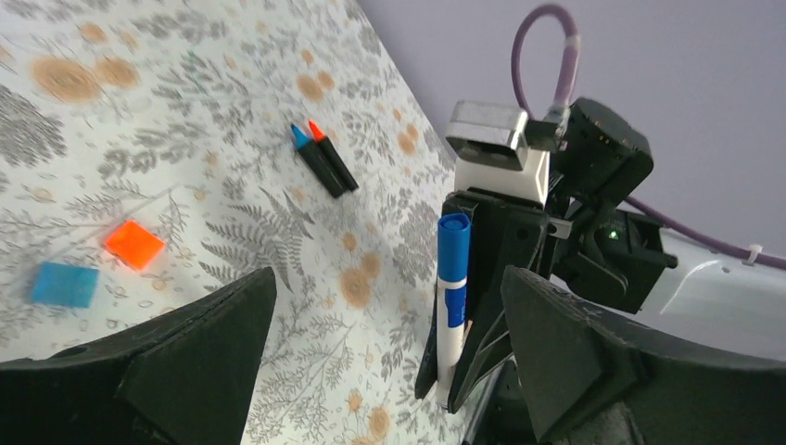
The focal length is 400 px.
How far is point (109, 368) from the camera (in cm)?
6.3
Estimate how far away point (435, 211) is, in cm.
62.9
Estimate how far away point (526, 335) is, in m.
0.12
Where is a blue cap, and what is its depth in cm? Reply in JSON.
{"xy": [454, 224], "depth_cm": 19.0}
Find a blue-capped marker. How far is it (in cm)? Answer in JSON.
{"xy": [307, 147], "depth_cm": 45.4}
